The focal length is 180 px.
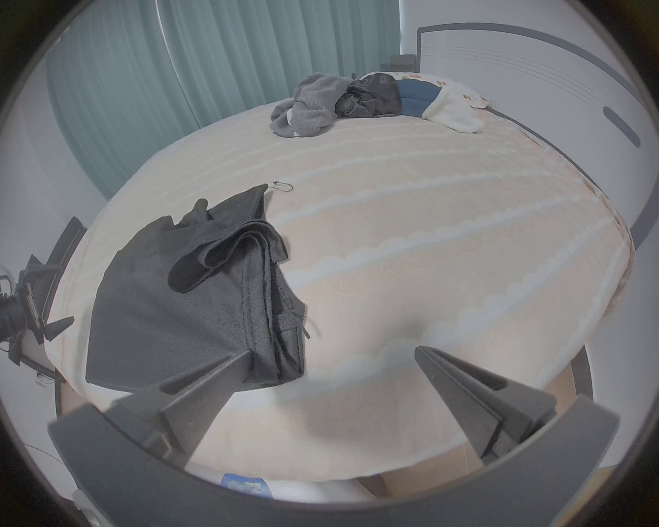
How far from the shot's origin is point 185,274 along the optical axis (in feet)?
0.391

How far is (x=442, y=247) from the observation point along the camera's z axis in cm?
13.4

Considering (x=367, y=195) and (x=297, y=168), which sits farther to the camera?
(x=297, y=168)

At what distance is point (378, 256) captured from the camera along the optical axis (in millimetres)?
138

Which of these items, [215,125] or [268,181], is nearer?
[268,181]

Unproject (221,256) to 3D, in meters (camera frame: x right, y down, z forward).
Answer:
(-0.088, -0.007, 0.132)

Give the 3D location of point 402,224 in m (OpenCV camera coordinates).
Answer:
(0.067, -0.036, 0.153)

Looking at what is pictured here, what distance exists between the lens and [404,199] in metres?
0.172

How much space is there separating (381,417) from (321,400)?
3.6 cm

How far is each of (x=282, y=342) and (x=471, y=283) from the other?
141 mm

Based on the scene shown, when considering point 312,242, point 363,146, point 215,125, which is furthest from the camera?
point 215,125

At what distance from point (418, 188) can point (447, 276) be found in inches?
4.45

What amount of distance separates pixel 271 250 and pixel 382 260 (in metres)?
0.093

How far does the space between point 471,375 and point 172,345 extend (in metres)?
0.184

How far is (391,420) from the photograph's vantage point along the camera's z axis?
0.255 feet

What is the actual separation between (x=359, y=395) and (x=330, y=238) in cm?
11.9

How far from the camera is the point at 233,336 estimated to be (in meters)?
0.106

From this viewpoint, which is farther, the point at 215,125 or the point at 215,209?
the point at 215,125

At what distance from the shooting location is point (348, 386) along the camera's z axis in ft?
0.298

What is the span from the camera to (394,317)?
110 mm

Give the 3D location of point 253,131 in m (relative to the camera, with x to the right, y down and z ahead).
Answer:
(-0.212, -0.373, 0.407)

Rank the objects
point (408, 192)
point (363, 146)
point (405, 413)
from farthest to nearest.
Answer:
point (363, 146)
point (408, 192)
point (405, 413)

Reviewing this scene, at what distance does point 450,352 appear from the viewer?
0.092 metres
